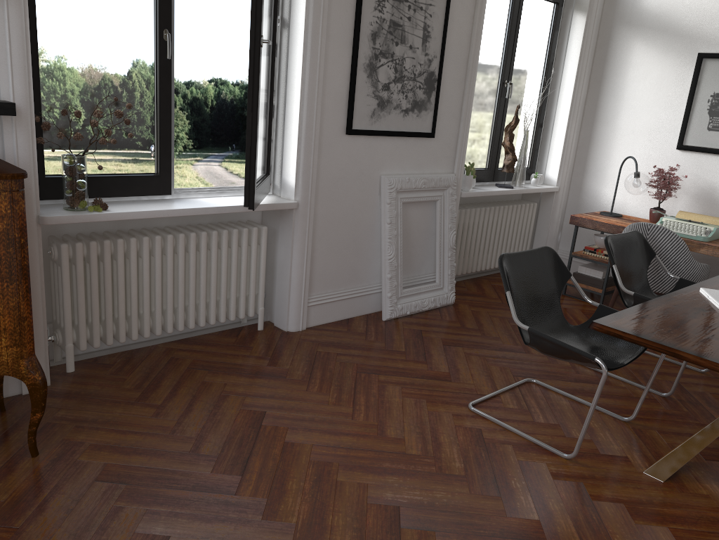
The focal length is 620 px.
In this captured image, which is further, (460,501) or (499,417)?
(499,417)

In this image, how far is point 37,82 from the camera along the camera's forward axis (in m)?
3.06

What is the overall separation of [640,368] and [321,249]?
2313 millimetres

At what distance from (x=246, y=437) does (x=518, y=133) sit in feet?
14.0

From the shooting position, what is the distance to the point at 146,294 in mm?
3608

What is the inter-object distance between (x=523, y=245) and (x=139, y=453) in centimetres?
458

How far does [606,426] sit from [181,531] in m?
2.27

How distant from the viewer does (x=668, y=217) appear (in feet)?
17.1

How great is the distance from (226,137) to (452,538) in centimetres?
592

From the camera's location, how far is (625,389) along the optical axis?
152 inches

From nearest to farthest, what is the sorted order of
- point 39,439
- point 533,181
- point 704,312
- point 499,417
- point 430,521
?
point 430,521 → point 39,439 → point 704,312 → point 499,417 → point 533,181

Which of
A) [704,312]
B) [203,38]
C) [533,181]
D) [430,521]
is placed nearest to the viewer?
[430,521]

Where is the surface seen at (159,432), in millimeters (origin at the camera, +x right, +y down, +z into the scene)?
(-938, 696, 2923)

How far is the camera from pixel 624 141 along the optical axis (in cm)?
591

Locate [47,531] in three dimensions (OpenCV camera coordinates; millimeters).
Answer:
(-1118, 888, 2230)

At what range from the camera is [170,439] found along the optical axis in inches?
113

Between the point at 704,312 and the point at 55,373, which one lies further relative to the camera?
the point at 55,373

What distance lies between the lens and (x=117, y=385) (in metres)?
3.32

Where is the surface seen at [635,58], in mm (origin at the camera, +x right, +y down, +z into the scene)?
(2540, -2076, 5737)

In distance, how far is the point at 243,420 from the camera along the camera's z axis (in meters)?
3.09

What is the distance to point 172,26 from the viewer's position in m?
3.44

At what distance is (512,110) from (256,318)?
10.3 ft
